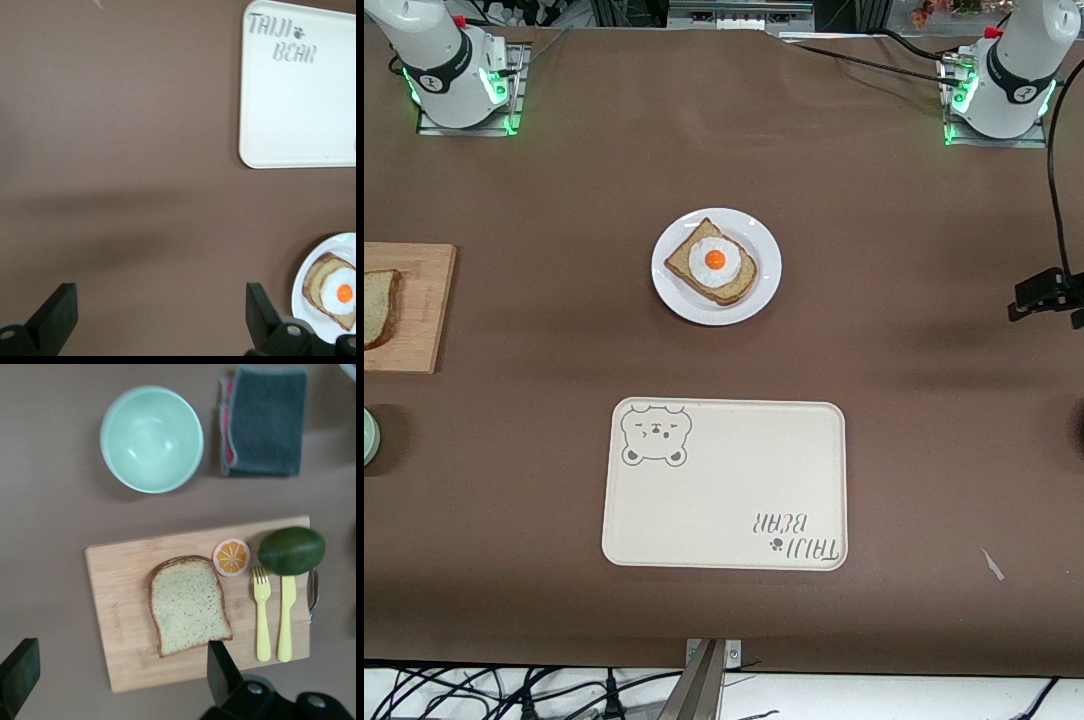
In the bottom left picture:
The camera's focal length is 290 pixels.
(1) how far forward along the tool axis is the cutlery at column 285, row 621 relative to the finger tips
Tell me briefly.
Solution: 0.270 m forward.
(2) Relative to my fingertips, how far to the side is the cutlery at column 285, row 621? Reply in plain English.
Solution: 0.233 m right to line up with the cutlery at column 285, row 621.
